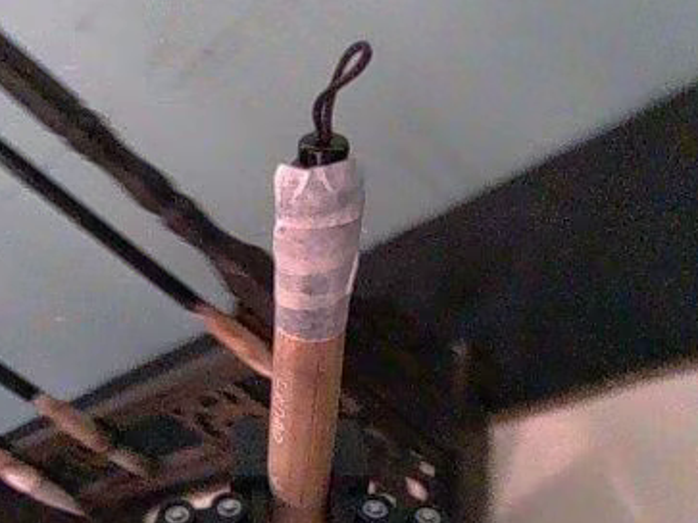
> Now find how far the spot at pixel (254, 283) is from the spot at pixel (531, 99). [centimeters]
20.8 centimeters
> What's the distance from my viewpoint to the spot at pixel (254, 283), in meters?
0.247 meters
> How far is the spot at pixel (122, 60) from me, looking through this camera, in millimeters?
410 millimeters
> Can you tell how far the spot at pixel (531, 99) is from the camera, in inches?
15.3 inches
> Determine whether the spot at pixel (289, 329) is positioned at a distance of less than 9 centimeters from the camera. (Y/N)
N
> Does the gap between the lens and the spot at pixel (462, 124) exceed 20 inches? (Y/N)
N
